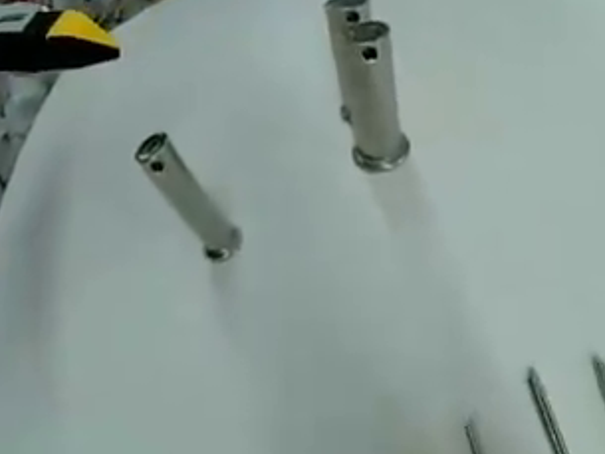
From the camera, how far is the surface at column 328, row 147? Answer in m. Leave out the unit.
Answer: 0.206
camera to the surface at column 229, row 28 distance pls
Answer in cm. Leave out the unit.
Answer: 34.2
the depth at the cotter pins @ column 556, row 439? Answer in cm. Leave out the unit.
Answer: 10.0
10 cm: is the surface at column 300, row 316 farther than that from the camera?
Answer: yep
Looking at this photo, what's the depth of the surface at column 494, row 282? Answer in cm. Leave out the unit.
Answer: 13.9
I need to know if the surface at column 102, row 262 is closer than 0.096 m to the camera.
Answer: nope
